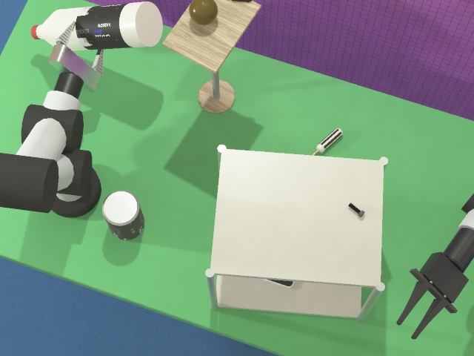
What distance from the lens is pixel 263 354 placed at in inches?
96.83

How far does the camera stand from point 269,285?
1.764 meters

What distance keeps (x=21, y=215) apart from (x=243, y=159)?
0.541m

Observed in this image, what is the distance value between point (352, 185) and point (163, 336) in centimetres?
110.2

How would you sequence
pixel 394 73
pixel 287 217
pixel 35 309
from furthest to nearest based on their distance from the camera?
pixel 35 309
pixel 394 73
pixel 287 217

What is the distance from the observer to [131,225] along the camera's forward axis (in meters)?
1.732

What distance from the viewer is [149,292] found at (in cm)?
177.3

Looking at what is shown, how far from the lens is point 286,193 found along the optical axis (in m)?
1.550

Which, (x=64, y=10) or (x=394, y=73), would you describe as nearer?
(x=64, y=10)

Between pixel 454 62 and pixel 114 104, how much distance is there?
31.31 inches

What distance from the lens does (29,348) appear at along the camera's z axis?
2468 mm

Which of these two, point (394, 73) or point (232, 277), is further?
point (394, 73)

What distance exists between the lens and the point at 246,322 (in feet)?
5.743

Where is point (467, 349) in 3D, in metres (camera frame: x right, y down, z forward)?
(0.457, 0.340, 1.729)

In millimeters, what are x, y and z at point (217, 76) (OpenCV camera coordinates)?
(-41, -211, 1819)

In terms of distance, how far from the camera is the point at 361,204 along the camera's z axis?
154.2 cm

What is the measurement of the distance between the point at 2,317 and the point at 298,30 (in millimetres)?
1176
